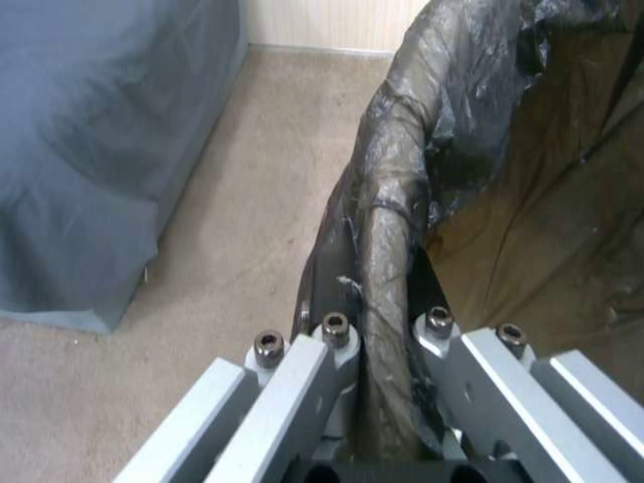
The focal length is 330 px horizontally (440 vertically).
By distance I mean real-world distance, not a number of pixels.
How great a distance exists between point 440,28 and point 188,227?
626 mm

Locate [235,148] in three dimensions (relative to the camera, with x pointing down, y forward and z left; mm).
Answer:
(-176, 788, 211)

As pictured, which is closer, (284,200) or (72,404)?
(72,404)

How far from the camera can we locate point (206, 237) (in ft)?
2.145

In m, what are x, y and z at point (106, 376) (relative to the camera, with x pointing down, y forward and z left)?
(0.157, 0.517, 0.346)

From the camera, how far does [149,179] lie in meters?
0.512

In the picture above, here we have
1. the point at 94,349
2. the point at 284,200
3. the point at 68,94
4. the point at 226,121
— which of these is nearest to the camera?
the point at 68,94

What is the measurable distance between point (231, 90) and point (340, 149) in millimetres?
362

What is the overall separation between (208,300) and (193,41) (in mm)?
361

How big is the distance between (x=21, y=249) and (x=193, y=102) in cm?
35.0

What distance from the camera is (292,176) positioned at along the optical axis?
733 mm

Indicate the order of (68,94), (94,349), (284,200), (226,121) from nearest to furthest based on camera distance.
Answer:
(68,94)
(94,349)
(284,200)
(226,121)

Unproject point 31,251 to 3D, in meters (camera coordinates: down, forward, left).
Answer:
(0.004, 0.363, 0.327)

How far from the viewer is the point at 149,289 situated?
0.596 meters

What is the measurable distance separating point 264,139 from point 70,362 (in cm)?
51.2

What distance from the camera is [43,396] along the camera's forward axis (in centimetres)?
50.2

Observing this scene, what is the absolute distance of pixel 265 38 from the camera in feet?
3.281

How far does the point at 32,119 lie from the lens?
1.164 ft

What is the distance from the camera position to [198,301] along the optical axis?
58.2cm

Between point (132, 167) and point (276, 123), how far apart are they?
42.4cm

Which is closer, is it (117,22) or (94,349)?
(117,22)

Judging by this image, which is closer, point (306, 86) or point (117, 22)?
point (117, 22)

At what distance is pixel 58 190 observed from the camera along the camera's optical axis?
1.176 feet
